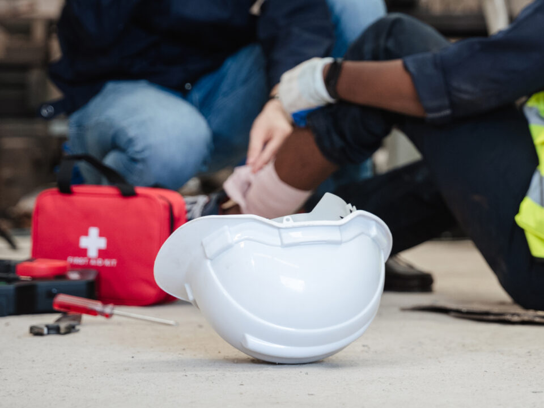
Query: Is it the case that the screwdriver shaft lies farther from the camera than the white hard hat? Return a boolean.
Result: true
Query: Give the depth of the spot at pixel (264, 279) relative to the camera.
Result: about 1.03 m
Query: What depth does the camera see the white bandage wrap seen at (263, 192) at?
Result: about 1.52 m
